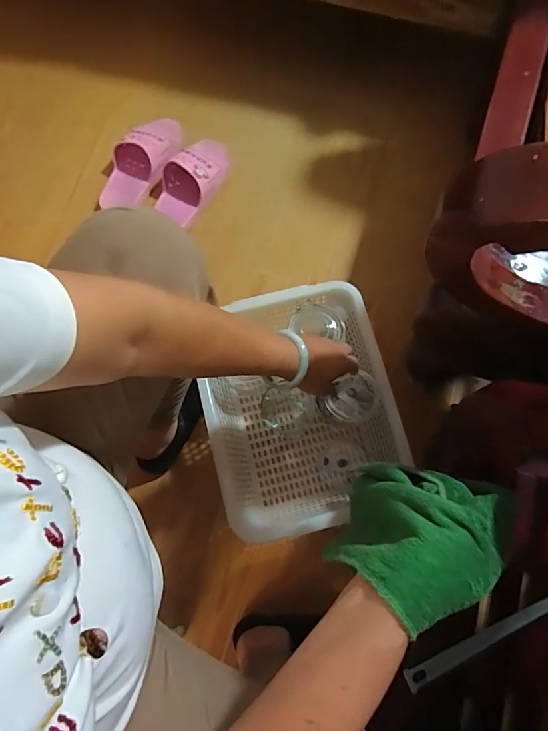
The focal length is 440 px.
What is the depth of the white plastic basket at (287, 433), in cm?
75.8
